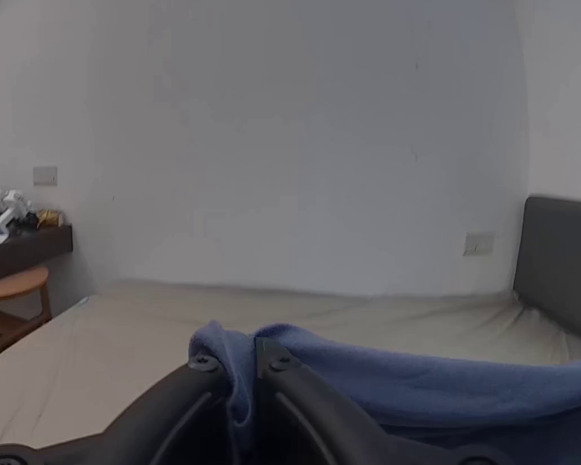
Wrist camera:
The distance between the lens and pixel (300, 345) is 0.13 meters.
The distance between the lens and pixel (57, 285) is 1.43 meters.
The distance between the lens and pixel (447, 129) is 1.32 meters.
